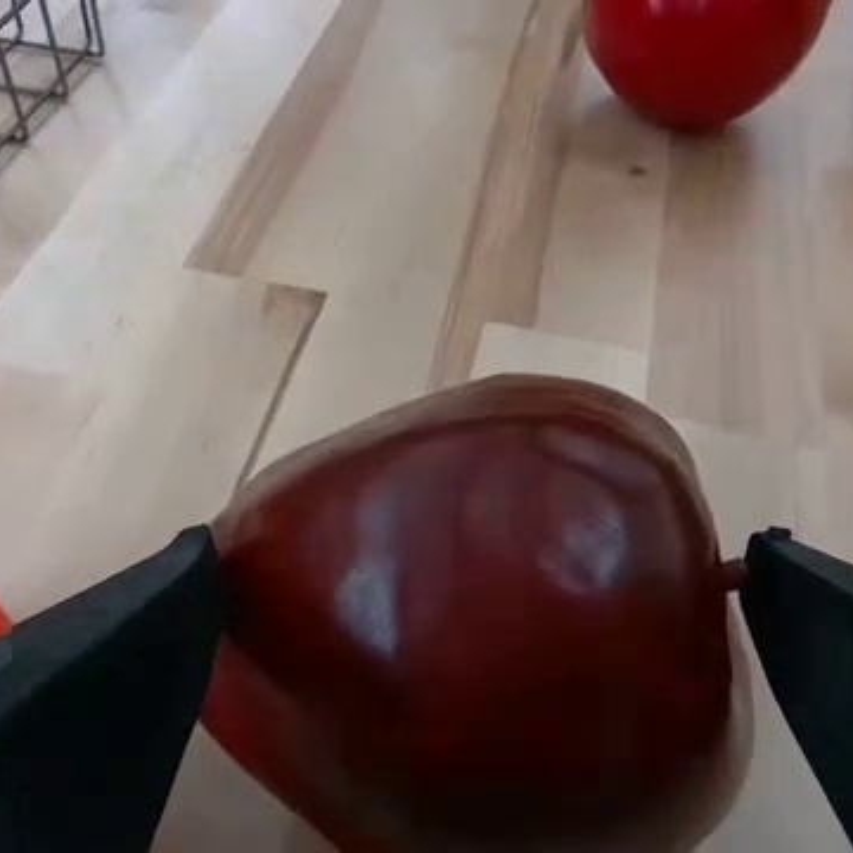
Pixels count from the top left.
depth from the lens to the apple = 91 mm.
